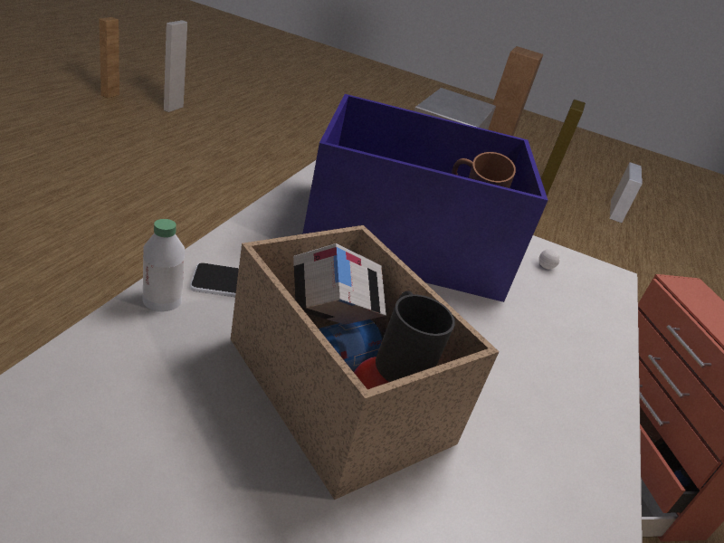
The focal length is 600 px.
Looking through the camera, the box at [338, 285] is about 73.3 cm away.
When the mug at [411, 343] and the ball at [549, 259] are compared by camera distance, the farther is the ball.
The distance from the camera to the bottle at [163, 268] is 86.1 cm.
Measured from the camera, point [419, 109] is 261.7 cm away.
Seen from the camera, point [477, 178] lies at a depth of 106.9 cm.
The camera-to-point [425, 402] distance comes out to 68.7 cm.
